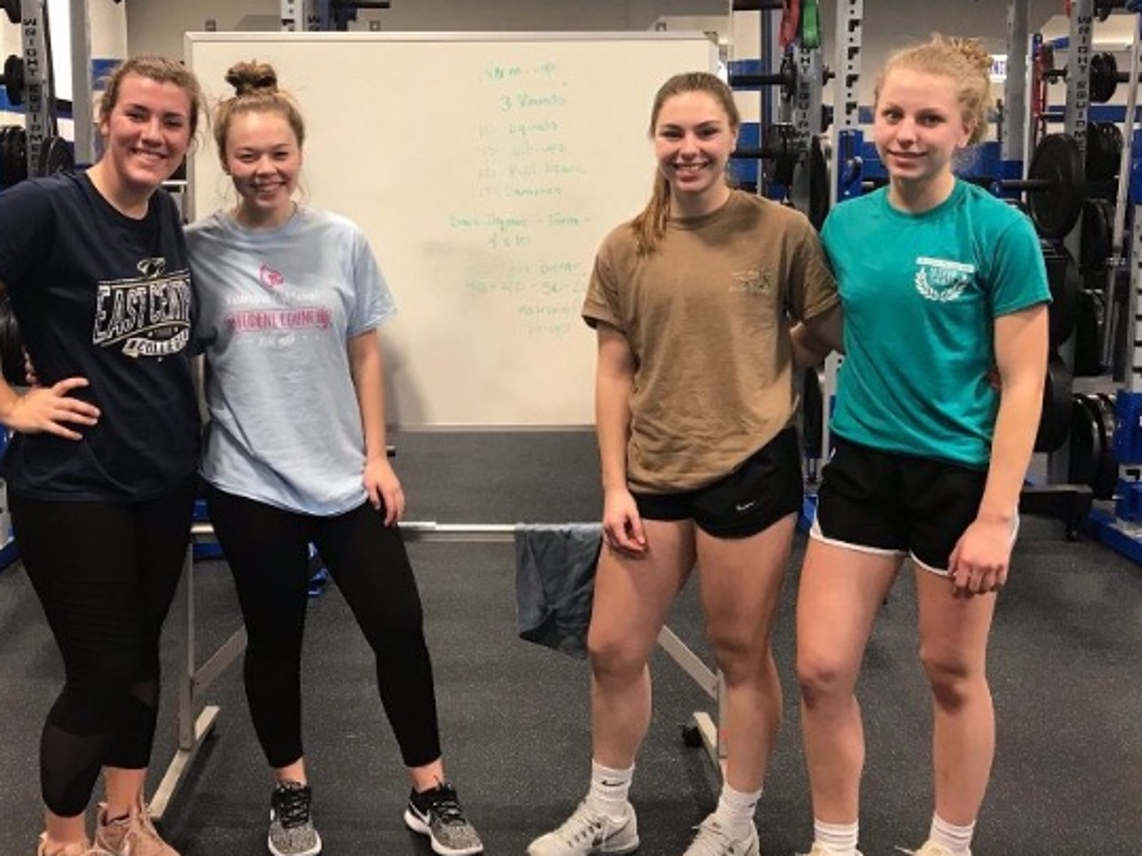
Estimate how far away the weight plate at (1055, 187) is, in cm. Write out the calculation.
Edge pixels: (1063, 133), (1049, 240)
True size ≈ 38.4 cm
Size in the image = √((1063 − 1049)² + (240 − 133)²) = 108 px
Focal length ≈ 1120 px
Distance from the camera = focal length × true size ÷ size in the image = 1120 × 38.4 ÷ 108 = 398.2 cm
